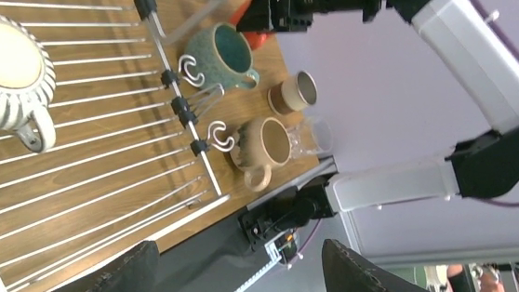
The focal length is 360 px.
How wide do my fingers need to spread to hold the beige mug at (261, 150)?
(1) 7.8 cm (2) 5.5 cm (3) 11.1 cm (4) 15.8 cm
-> 3
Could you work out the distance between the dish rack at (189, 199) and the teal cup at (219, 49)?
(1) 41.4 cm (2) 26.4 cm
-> 2
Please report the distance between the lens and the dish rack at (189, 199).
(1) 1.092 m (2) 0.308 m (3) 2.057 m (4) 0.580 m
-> 4
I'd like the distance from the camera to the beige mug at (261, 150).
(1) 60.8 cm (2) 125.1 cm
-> 1
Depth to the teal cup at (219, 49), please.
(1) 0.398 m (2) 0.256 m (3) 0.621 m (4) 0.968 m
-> 3
